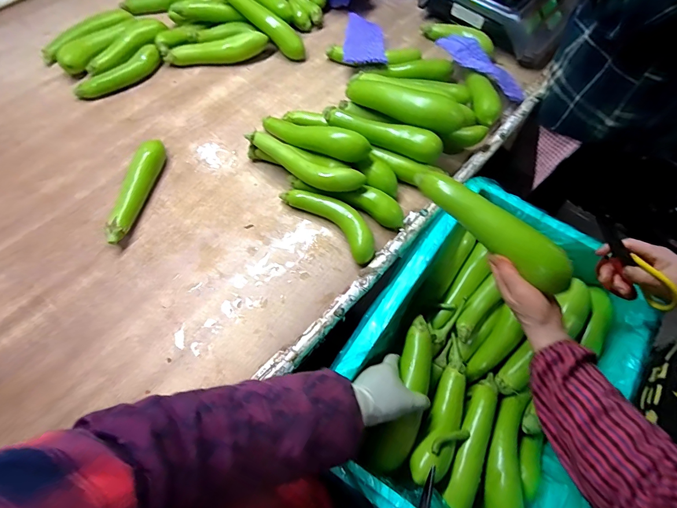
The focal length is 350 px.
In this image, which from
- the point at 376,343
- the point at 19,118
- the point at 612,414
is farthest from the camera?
the point at 19,118

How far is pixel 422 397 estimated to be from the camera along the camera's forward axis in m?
0.472

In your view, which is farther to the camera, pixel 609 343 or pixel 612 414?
pixel 609 343

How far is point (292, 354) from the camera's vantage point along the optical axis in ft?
1.713

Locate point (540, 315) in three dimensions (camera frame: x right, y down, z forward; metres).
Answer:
(0.239, 0.073, 0.417)

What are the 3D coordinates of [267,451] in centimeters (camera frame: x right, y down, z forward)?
(-6.6, 18.1, 32.4)

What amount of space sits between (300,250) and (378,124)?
10.97 inches

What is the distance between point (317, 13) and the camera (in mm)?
875

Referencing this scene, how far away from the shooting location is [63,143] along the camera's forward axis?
0.743 m

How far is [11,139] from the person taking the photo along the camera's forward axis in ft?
2.374

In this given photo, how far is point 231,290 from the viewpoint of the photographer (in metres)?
0.590

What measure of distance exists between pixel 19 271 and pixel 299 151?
1.723ft

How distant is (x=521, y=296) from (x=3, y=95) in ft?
3.687

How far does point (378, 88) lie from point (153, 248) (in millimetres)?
518

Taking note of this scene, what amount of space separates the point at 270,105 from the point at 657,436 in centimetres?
81.8

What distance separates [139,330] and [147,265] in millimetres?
114

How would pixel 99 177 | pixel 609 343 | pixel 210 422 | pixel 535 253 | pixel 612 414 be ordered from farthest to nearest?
pixel 99 177 > pixel 609 343 > pixel 535 253 > pixel 612 414 > pixel 210 422

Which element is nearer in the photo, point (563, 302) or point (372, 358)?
point (372, 358)

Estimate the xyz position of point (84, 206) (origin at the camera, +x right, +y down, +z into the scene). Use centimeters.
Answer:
(-47.9, -9.0, 66.5)

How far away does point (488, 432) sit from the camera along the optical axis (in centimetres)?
51.0

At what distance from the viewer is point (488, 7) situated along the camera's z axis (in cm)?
82.6

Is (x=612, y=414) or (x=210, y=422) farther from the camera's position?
(x=612, y=414)

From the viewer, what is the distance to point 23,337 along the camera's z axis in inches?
21.66
